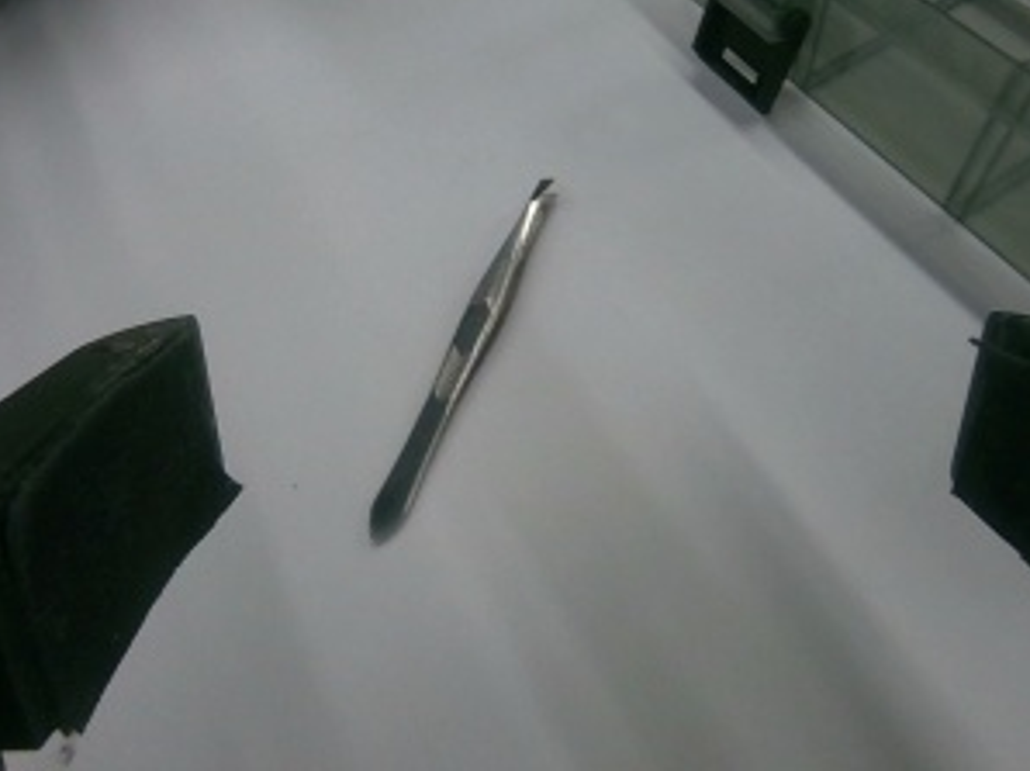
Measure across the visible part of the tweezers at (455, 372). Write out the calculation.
Real size ≈ 9.1 cm
Endpoints: (374, 540), (549, 179)
Size in the image = √((549 - 374)² + (540 - 179)²) = 401 px
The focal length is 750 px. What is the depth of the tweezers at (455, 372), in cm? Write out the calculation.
Depth = focal length × real size / size in the image = 750 × 9.1 / 401 = 17.0 cm
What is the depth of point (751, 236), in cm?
16.7
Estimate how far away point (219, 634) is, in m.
0.14
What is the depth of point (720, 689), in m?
0.13
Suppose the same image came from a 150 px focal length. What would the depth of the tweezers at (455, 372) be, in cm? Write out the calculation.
Depth = focal length × real size / size in the image = 150 × 9.1 / 401 = 3.4 cm
